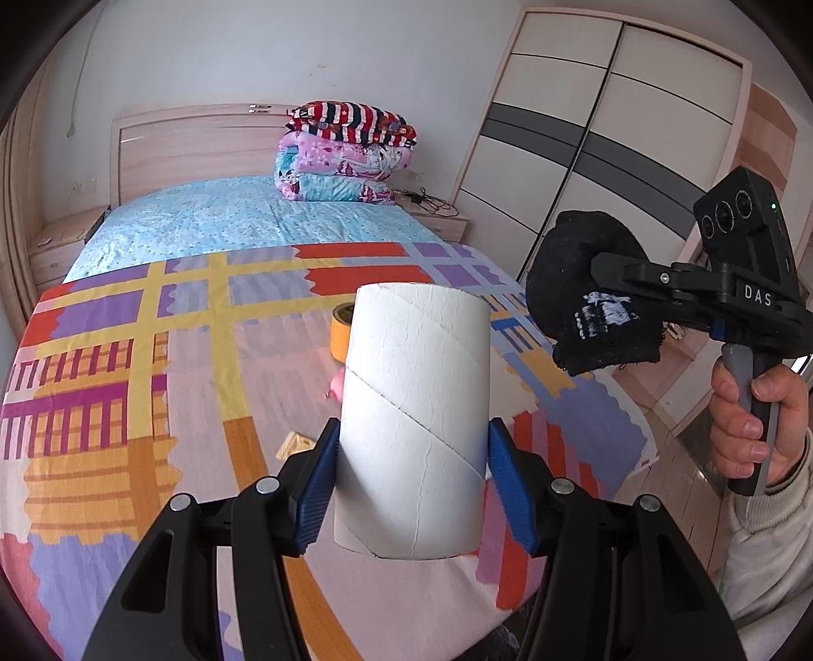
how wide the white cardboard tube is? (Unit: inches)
Roughly 2.0 inches.
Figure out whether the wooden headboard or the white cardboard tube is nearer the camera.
The white cardboard tube.
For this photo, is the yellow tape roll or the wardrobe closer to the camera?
The yellow tape roll.
